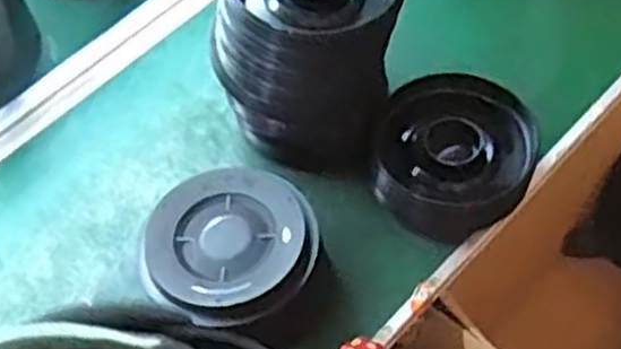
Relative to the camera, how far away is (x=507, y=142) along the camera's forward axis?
0.638 m

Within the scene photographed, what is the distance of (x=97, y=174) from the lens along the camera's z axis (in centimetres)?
68.3

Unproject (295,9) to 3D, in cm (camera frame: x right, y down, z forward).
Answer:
(-1.0, -11.5, 59.9)

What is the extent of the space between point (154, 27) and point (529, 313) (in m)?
0.576

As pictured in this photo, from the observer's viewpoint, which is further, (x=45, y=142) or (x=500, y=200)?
(x=45, y=142)

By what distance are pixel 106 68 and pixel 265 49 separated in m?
0.208

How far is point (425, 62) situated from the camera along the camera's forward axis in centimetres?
70.8

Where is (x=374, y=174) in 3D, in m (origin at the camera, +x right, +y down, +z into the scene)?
(0.050, 0.000, 0.662)

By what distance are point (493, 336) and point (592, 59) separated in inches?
16.80

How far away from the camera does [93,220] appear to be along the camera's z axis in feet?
2.155

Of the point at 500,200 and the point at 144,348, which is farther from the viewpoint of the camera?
the point at 500,200

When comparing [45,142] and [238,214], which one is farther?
[45,142]

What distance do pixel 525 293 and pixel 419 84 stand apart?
18.16 inches

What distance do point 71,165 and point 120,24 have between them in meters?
0.147

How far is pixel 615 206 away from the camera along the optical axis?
1.046 meters

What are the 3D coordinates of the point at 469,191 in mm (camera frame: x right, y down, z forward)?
(120, 13, 640)

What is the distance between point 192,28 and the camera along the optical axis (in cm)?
76.8

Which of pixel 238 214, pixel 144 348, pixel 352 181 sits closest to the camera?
pixel 144 348

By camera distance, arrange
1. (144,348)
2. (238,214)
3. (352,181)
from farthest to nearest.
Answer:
1. (352,181)
2. (238,214)
3. (144,348)

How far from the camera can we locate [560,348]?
1027 millimetres

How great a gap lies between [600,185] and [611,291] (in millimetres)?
131

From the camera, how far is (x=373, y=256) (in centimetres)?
63.4

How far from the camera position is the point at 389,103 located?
2.194 ft
